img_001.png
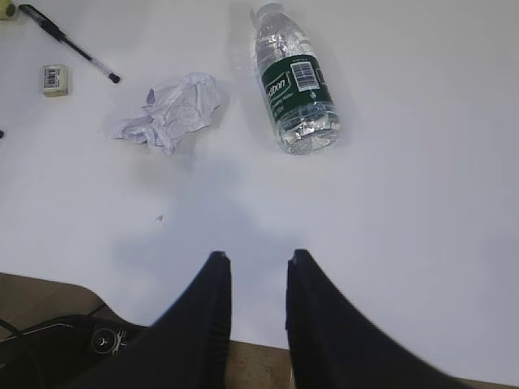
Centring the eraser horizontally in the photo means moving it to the right.
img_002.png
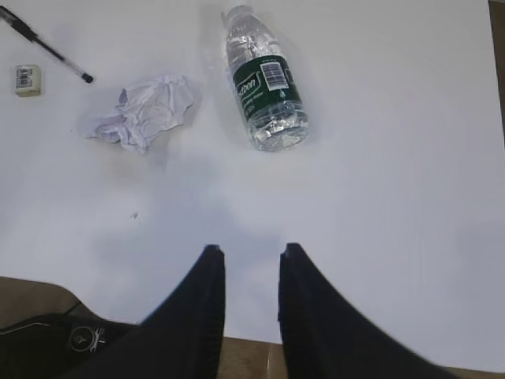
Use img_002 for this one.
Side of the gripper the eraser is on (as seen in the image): left
